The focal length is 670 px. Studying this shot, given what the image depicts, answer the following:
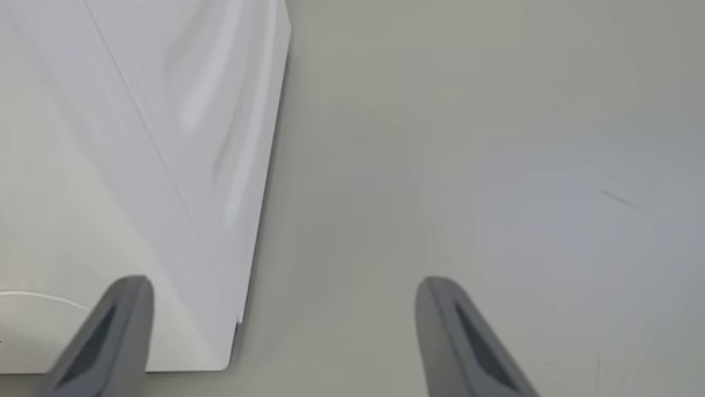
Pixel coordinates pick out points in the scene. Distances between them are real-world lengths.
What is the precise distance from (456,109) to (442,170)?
0.071 metres

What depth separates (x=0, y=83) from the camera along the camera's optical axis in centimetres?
24.5

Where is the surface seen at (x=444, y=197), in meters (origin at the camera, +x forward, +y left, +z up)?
(0.519, -0.068, 0.001)

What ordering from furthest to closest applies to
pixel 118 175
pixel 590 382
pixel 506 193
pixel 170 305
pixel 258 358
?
pixel 506 193
pixel 258 358
pixel 590 382
pixel 170 305
pixel 118 175

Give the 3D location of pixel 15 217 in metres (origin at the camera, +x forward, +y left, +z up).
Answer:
(0.308, 0.165, -0.010)

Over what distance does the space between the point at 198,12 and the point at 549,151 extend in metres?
0.286

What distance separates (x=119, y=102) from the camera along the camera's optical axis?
0.977 ft

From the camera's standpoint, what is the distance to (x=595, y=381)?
15.98 inches

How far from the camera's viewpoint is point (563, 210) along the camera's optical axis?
1.614ft

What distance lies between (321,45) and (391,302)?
310 millimetres

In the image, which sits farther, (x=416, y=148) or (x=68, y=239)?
(x=416, y=148)

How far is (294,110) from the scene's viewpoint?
0.611 m

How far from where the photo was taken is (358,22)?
26.86 inches

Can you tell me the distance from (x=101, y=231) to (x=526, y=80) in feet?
1.310

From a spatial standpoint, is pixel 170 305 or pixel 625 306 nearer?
pixel 170 305

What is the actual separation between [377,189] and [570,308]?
0.168 meters

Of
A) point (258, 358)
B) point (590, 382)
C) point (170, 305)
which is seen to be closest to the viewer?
point (170, 305)

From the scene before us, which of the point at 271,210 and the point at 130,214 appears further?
the point at 271,210

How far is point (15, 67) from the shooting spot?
238mm

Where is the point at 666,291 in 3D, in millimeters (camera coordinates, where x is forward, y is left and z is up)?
(439, -192, -58)

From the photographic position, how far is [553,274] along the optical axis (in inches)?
18.02

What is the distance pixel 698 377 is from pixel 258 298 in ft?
0.903

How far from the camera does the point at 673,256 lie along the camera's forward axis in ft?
1.489
